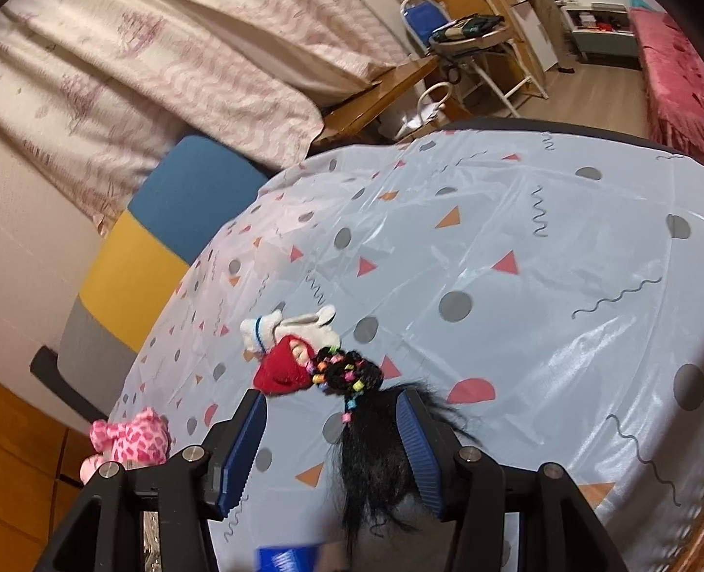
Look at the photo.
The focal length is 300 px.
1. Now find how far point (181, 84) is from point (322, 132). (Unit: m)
~0.514 m
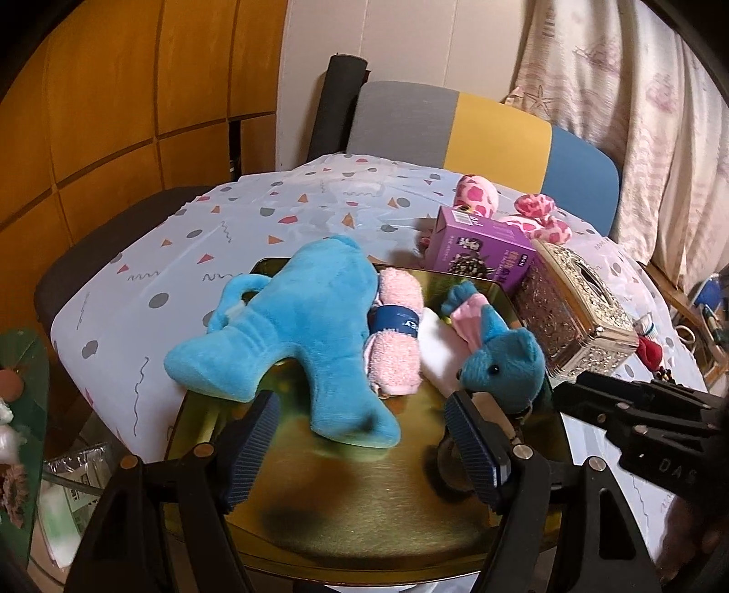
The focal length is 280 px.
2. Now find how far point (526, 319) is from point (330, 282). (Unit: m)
~0.240 m
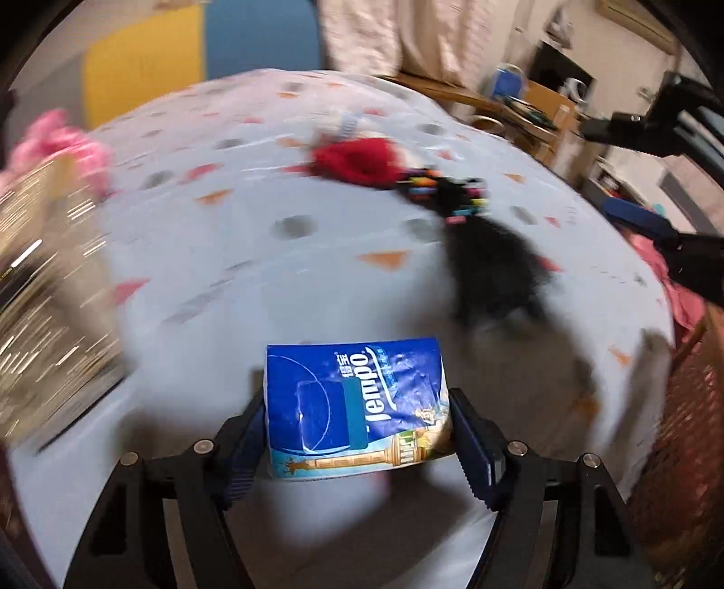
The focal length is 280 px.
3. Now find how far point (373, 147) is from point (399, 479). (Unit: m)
~0.258 m
